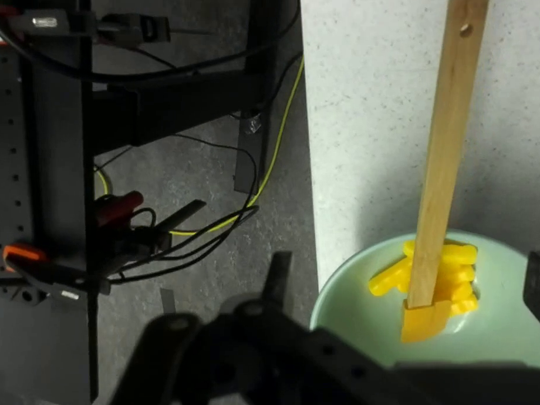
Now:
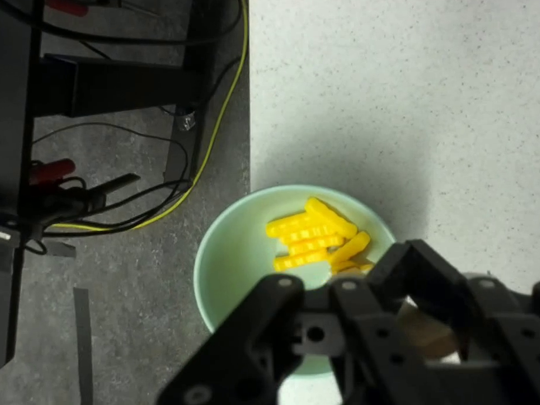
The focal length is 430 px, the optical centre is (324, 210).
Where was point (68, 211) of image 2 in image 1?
[135, 256]
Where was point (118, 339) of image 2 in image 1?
hidden
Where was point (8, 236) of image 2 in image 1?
[76, 296]
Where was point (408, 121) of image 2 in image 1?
[499, 153]
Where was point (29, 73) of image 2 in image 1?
[83, 127]
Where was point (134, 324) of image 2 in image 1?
hidden
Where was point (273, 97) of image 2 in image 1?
[336, 135]
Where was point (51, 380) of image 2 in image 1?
hidden
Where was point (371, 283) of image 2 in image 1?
on the gripper
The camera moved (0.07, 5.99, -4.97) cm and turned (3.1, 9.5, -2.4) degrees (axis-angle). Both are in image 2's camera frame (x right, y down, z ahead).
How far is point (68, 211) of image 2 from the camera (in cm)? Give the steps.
Match in image 1: (135, 256)
Lens distortion: small
Without the rotation = (135, 256) rotated by (-3.1, -9.5, 2.4) degrees = (38, 275)
Parallax in y = 275 − 211 = 64 px
Pixels from centre = 275 − 210 = 65 px
Depth = (focal length × move down − pixels from centre × move ahead) / parallax = (430 × 5.99 − 65 × (-4.97)) / 64 = (2575.7 − (-323.05)) / 64 = 2898.75 / 64 = 45.3 cm
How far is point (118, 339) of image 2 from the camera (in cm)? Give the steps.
Match in image 1: hidden, so can't triangulate
Depth by eye ≈ 141.3 cm
